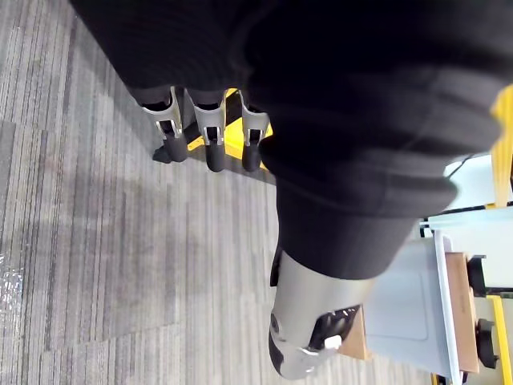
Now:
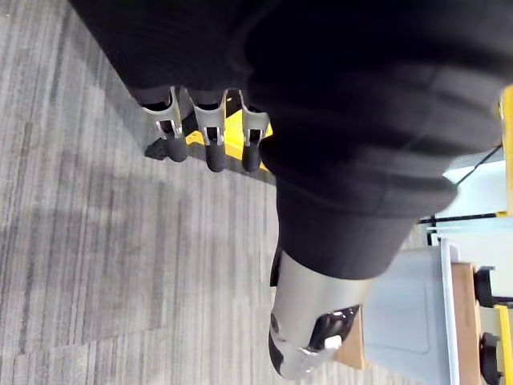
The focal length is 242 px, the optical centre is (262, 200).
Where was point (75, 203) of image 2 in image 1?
[91, 206]
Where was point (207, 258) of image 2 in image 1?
[214, 256]
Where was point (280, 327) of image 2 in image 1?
on the gripper
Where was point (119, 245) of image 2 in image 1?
[133, 245]
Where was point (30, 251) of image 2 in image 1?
[51, 253]
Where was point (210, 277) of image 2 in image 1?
[218, 274]
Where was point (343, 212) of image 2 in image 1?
on the gripper
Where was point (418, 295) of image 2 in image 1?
[416, 285]
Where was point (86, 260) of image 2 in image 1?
[103, 260]
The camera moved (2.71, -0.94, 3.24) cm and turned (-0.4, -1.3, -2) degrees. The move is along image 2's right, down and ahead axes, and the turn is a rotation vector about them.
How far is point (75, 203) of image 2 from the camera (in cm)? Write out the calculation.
Same point in image 1: (91, 206)
Lens distortion: small
Without the rotation = (91, 206) rotated by (0.4, 1.3, 2) degrees = (99, 198)
Disparity in x = 99 − 75 = 24 px
Pixels from centre = 99 − 262 = -163 px
Depth = (focal length × move right − pixels from centre × move ahead) / disparity = (242 × 2.71 − (-163) × 3.24) / 24 = (655.82 − (-528.12)) / 24 = 1183.94 / 24 = 49.3 cm
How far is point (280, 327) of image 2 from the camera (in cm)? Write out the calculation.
Same point in image 1: it moves with the camera, so can't triangulate
Depth by eye ≈ 10.2 cm
